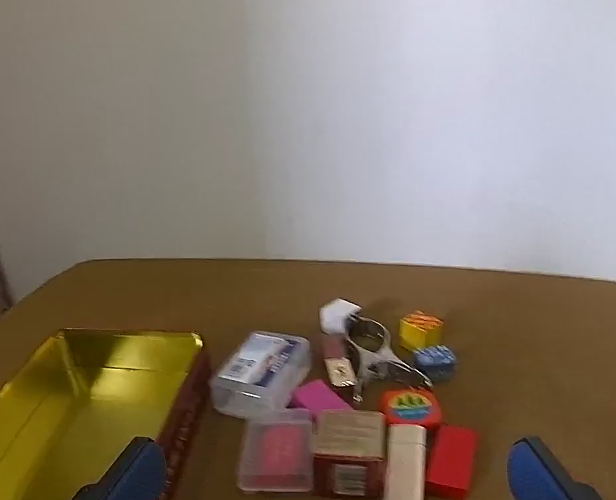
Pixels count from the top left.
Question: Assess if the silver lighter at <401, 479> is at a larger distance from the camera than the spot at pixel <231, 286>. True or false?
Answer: False.

